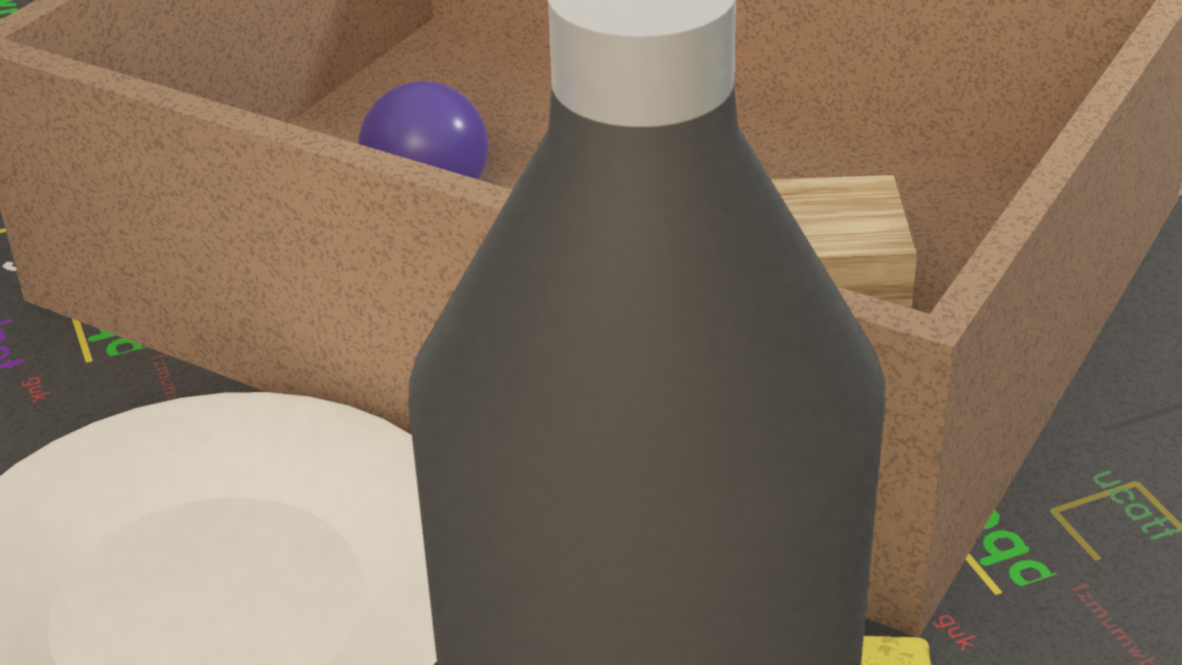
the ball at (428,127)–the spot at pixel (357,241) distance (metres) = 0.145
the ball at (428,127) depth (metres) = 0.769
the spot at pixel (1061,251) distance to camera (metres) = 0.620
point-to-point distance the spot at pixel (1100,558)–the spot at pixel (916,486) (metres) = 0.102
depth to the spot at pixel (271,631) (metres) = 0.603
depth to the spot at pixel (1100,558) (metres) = 0.626
